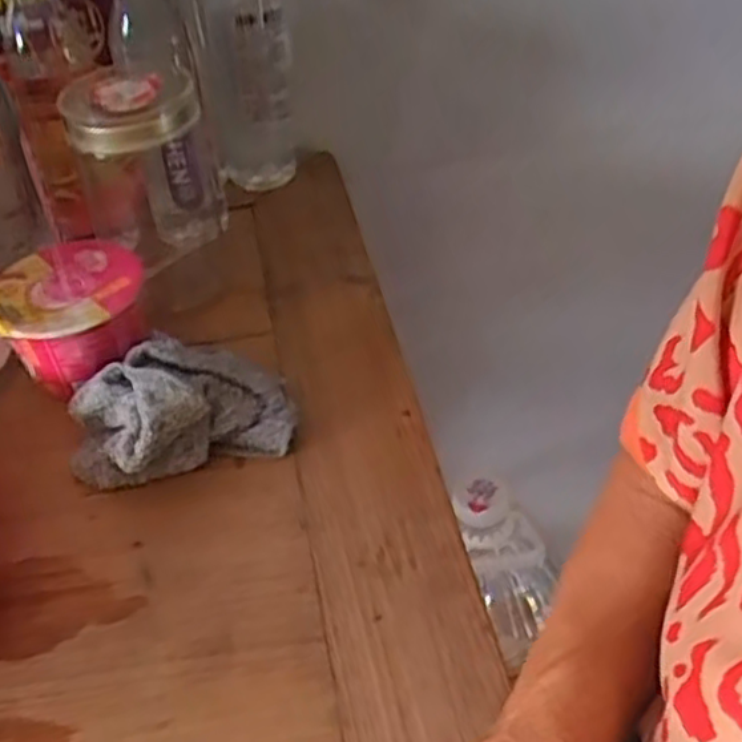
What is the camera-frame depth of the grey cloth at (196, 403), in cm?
52.7
